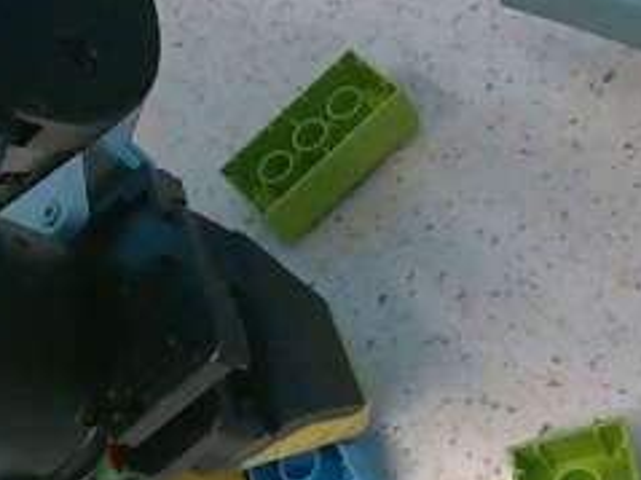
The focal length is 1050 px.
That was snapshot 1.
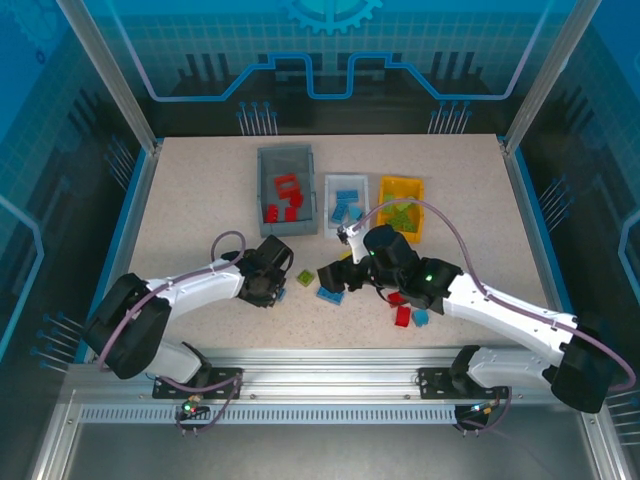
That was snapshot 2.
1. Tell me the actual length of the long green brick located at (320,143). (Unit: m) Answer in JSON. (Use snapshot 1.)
{"result_m": 0.064}
